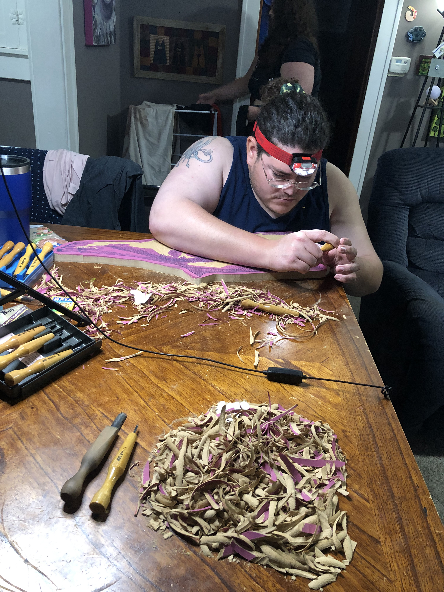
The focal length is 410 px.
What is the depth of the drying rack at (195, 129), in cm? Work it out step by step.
Endpoints: (175, 105), (175, 165)
True size ≈ 37.3 cm
Apparent size = 165 − 105 = 60 px
Depth = focal length × true size ÷ apparent size = 410 × 37.3 ÷ 60 = 254.9 cm
